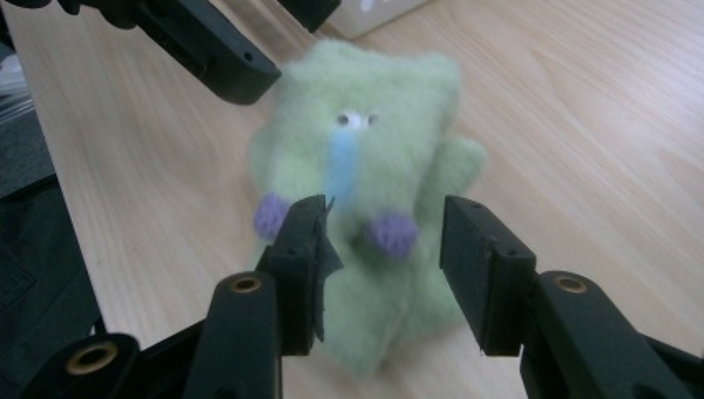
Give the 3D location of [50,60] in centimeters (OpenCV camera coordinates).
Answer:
(-18.9, -8.7, 22.5)

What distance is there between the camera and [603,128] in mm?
183

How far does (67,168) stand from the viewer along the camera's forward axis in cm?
18.6

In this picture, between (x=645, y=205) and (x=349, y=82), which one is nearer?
(x=349, y=82)

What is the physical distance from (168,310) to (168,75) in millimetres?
140

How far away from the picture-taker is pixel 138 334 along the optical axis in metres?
0.145

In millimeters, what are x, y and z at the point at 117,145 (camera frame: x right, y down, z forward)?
(-125, -29, 191)

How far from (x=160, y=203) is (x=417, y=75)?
0.447 feet

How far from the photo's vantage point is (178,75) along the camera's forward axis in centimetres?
21.4

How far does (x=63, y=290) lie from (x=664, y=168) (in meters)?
0.371

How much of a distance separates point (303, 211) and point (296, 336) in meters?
0.029

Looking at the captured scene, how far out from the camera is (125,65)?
0.220 meters

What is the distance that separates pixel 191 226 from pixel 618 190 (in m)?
0.199

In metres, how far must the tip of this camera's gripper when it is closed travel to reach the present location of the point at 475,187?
0.077

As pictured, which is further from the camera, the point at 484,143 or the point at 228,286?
the point at 484,143

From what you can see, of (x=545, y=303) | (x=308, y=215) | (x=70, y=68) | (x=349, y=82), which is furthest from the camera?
(x=70, y=68)

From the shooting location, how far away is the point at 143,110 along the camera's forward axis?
0.663ft

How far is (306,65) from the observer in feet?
0.383

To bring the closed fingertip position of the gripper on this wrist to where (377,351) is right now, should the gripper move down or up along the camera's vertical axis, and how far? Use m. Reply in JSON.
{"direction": "down", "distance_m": 0.037}

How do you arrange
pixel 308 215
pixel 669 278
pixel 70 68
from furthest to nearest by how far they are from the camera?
pixel 70 68, pixel 669 278, pixel 308 215

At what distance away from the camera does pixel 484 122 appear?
18.8 cm

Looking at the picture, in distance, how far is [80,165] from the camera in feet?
0.612

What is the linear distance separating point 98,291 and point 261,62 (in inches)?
4.82

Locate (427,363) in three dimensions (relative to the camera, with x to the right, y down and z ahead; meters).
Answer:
(0.029, 0.062, 0.136)

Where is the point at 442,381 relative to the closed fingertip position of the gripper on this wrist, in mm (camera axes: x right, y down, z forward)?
(25, 61, 21)

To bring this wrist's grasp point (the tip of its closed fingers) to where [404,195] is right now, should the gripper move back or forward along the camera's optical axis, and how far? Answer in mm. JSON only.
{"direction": "back", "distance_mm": 24}

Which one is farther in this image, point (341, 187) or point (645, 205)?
point (645, 205)
